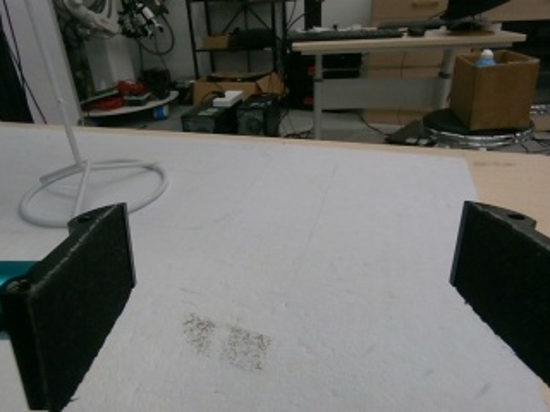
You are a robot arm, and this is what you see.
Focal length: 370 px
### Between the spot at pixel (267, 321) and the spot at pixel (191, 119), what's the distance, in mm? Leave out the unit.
1577

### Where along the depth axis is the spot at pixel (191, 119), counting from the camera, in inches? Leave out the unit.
65.8

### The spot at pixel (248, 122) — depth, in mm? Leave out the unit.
1824

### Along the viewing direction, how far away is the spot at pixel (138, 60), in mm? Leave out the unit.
3155

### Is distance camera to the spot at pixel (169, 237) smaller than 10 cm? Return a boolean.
false

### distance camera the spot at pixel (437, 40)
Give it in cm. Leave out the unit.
131.5

